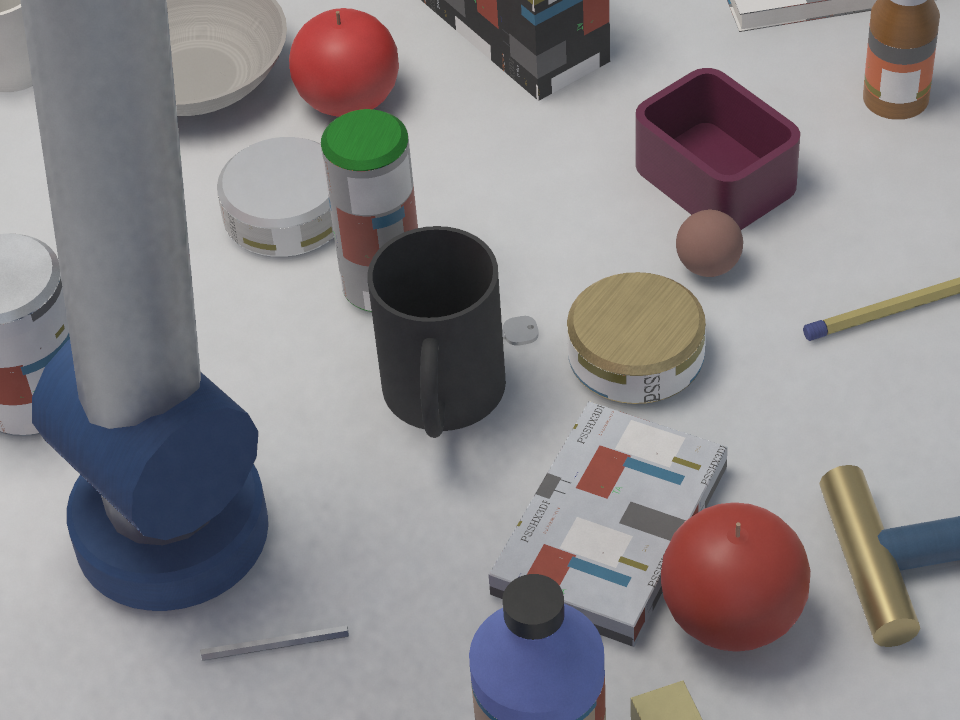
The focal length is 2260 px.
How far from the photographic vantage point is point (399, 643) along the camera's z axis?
1.28 metres

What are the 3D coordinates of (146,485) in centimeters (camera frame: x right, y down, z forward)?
(-17.9, 6.7, 121.4)

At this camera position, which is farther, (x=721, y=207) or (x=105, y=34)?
(x=721, y=207)

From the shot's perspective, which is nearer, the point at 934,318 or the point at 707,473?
the point at 707,473

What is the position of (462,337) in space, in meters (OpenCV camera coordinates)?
(-0.010, -0.013, 1.321)

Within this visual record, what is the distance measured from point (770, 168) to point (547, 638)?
1.520 ft

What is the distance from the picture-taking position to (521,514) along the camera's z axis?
1335mm

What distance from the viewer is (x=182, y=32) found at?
64.02 inches

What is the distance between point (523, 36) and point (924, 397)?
0.38 m

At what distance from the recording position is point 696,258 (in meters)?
1.43

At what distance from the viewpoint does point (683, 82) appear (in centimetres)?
150.5

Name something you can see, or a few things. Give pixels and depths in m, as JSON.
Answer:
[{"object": "key", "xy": [520, 330], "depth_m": 1.427}]

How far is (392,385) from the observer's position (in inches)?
53.88

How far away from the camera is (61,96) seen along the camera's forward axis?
41.79 inches

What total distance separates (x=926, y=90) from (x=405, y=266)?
402mm

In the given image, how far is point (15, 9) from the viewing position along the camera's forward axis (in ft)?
5.07

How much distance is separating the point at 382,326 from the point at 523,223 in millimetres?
197

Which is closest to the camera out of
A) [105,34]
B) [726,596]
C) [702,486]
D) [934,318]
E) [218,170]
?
[105,34]
